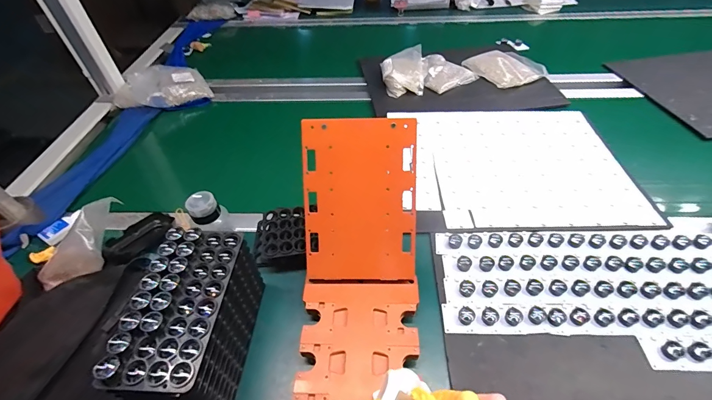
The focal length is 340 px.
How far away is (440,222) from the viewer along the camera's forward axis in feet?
2.04

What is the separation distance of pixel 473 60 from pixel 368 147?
0.68m

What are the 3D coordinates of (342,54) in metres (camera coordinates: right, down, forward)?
(-0.050, -0.558, 1.322)

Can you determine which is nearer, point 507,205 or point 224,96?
point 507,205

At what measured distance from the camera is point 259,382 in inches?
18.73

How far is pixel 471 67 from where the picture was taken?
0.97m

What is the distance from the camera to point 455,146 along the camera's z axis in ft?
2.52

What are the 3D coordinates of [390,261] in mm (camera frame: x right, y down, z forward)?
(51, 90, 507)

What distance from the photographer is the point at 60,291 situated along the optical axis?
0.51 metres

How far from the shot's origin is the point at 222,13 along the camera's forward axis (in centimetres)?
127.5

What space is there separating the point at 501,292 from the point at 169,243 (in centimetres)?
47.5

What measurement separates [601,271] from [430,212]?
0.921ft

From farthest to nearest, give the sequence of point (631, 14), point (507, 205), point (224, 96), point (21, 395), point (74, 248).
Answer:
point (631, 14) → point (224, 96) → point (507, 205) → point (74, 248) → point (21, 395)

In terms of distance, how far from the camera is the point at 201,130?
3.047 feet

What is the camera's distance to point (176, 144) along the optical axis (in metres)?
0.93

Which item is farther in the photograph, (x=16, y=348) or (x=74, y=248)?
(x=74, y=248)

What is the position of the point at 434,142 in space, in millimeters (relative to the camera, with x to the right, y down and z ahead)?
(177, -129, 775)

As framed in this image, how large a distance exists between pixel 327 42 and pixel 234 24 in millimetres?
341

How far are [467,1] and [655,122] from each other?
0.79m

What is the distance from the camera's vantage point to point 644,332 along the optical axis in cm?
48.1

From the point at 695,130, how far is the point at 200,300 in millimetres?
1035

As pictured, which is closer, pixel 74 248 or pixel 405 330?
pixel 405 330

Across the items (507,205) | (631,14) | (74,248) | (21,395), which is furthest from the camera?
(631,14)
